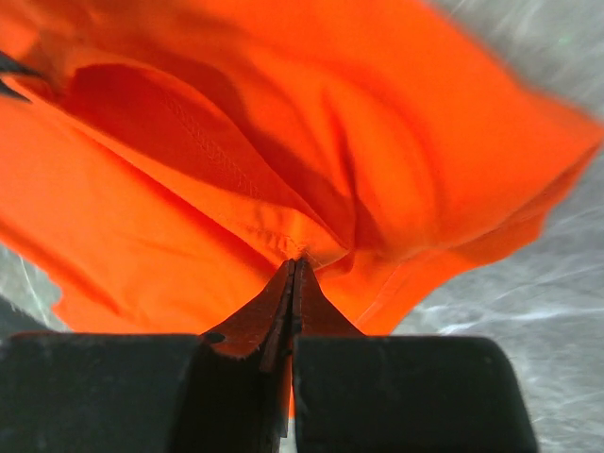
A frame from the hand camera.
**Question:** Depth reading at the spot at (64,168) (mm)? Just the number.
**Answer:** 259

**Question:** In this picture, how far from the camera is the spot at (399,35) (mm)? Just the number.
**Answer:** 137

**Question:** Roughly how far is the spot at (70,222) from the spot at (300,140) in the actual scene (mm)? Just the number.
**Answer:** 223

